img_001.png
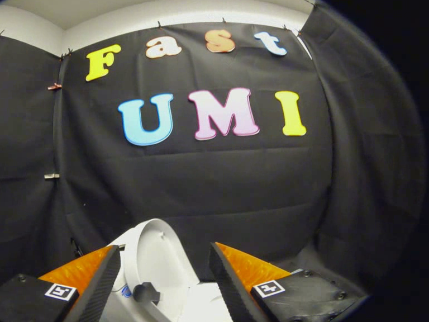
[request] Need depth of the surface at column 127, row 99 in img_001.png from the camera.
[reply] 95.3 cm
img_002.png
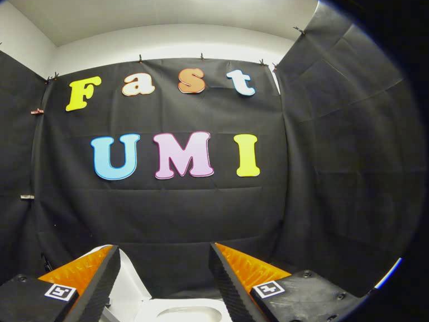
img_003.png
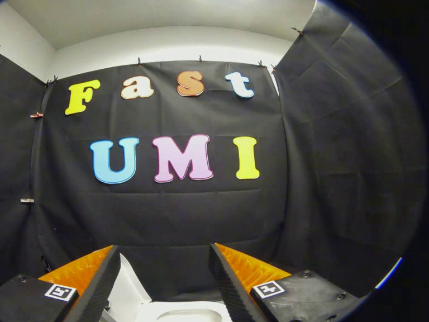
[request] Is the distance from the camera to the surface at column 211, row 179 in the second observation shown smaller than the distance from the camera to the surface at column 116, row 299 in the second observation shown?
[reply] No
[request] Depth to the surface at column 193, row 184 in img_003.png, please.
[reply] 106.0 cm
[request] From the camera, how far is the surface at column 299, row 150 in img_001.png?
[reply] 100.3 cm
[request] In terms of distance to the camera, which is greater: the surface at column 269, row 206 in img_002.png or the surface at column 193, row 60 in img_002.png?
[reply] The surface at column 193, row 60 in img_002.png
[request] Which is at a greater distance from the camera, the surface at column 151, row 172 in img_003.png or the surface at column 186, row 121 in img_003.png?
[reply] The surface at column 186, row 121 in img_003.png
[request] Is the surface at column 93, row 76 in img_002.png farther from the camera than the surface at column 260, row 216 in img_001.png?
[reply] Yes
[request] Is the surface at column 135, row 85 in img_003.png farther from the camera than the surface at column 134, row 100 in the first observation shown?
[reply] Yes
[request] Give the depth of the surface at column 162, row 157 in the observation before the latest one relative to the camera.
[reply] 105.9 cm
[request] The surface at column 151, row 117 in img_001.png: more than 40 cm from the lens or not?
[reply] Yes
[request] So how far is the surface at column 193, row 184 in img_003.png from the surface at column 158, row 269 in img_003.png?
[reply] 64.9 cm
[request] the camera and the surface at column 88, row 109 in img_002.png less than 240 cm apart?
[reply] Yes
